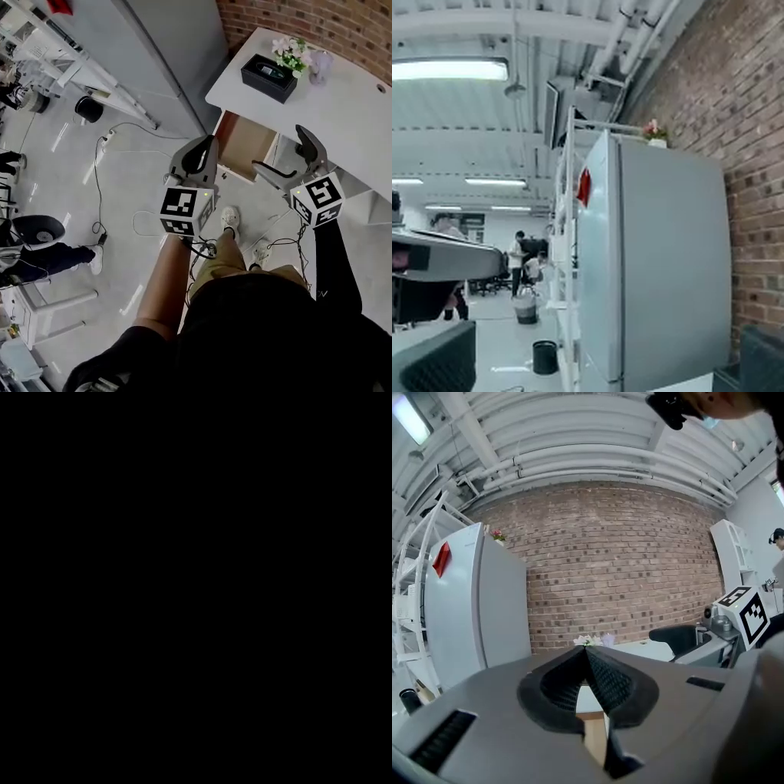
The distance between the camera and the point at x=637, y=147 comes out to 793 millimeters.
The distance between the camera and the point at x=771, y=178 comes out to 697 millimeters.
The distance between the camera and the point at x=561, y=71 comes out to 2155 millimeters.
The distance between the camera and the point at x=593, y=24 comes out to 1553 millimeters.
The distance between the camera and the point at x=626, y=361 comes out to 589 millimeters.
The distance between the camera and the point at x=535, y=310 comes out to 3115 millimeters.
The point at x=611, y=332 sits 610 millimeters from the camera.
